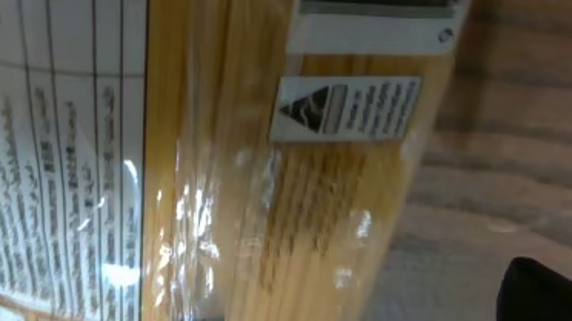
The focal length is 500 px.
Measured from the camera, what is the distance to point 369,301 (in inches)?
5.57

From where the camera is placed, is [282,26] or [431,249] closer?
[282,26]

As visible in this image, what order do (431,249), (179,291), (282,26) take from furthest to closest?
1. (431,249)
2. (179,291)
3. (282,26)

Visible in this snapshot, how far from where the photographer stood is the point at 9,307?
0.292 feet

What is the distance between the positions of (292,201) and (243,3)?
0.034 metres

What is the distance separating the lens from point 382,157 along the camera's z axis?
8.2 cm

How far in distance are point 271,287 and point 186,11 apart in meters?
0.054

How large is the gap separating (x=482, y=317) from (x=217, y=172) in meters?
0.054

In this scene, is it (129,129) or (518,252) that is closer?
(129,129)

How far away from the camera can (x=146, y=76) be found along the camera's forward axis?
6.5 cm

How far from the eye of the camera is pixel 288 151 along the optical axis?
7.6 cm

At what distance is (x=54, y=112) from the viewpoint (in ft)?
0.218

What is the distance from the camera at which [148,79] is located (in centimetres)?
6.5

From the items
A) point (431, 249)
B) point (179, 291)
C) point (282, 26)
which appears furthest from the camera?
point (431, 249)

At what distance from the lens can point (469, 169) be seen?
0.392ft

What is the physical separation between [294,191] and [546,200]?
75mm

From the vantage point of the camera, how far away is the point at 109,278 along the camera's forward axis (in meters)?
0.084

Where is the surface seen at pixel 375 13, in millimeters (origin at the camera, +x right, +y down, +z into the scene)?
(12, -20, 67)

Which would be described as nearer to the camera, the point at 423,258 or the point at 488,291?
the point at 488,291

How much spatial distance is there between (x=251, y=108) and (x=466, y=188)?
0.231 feet

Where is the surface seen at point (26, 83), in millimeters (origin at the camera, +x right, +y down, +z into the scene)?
(-36, -10, 64)

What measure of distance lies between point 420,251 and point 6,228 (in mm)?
96

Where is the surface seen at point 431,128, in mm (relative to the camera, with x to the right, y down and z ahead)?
(30, -7, 112)
